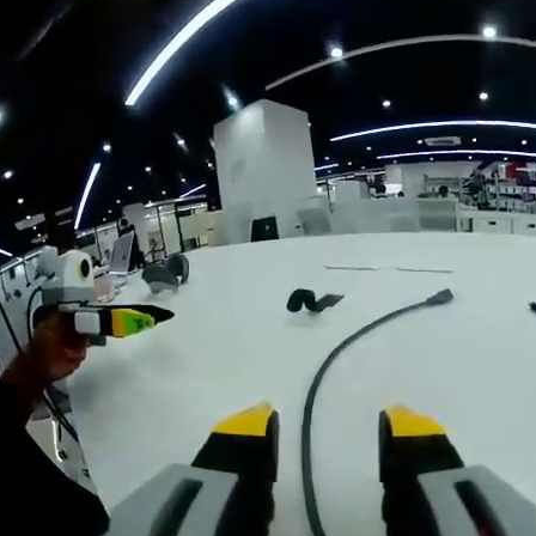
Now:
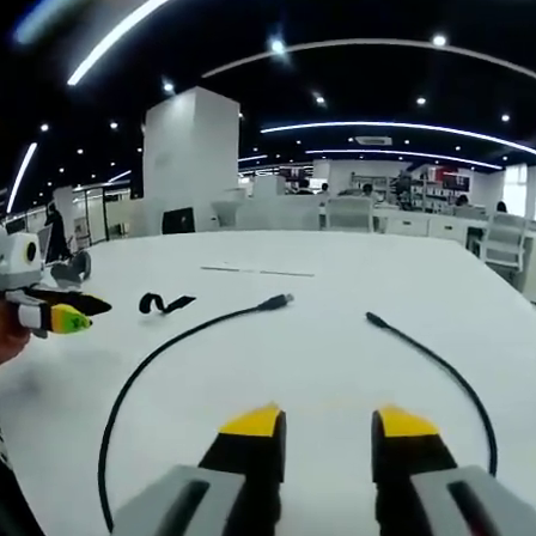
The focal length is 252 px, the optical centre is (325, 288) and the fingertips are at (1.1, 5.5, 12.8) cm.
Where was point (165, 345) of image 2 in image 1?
[347, 341]
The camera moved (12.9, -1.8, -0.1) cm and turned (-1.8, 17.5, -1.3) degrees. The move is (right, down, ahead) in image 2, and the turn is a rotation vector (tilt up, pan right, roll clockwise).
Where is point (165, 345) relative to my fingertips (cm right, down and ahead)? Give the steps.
Same point in image 1: (347, 341)
Lens distortion: too large to triangulate
Estimated depth ≈ 25.6 cm
Right of the camera ≈ -19.4 cm
Down from the camera ≈ 6.9 cm
From the fingertips = (right, down, depth) - fingertips = (-19.4, 6.9, 25.6) - (1.1, 5.5, 12.8) = (-20.5, 1.4, 12.8) cm
Would closing now pinch that exact spot? no
